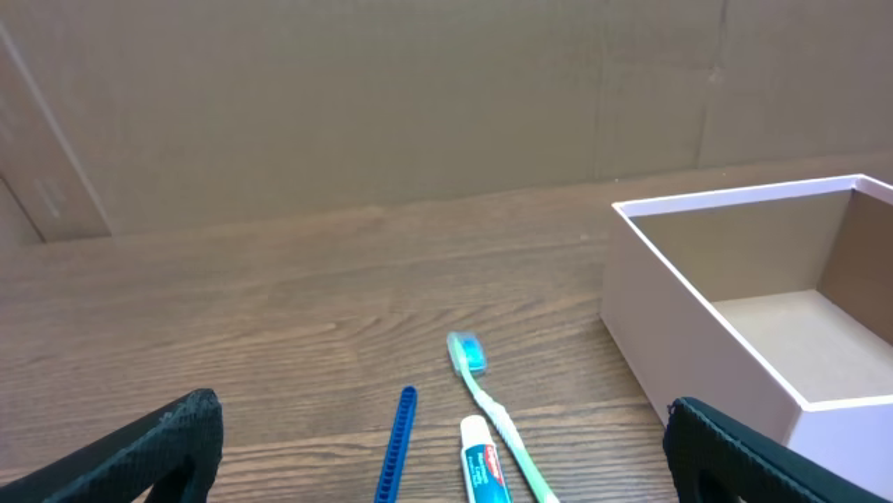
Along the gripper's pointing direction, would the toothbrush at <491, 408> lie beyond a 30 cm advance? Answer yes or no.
no
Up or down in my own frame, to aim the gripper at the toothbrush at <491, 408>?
down
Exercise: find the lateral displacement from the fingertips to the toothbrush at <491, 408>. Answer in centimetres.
2.8 cm to the right
